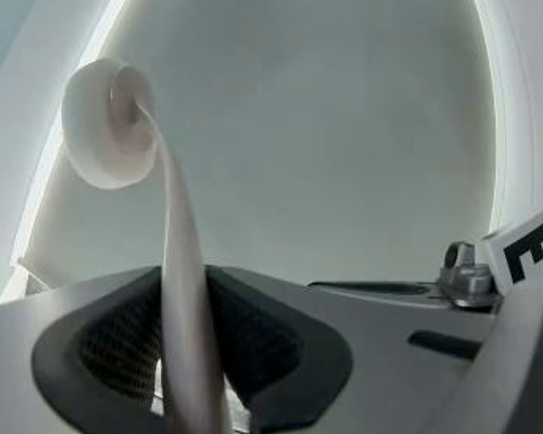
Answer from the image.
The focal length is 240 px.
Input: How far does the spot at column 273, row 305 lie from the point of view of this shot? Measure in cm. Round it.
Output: 8 centimetres.
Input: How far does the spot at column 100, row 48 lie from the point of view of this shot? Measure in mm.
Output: I'd say 320 millimetres.
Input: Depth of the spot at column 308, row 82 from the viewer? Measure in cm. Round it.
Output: The spot at column 308, row 82 sits about 36 centimetres away.
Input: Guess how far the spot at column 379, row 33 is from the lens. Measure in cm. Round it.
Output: I'd say 36 centimetres.
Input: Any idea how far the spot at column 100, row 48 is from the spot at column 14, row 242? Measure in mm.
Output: Roughly 460 millimetres in a straight line.
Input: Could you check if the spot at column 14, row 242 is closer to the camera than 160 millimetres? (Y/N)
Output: N.
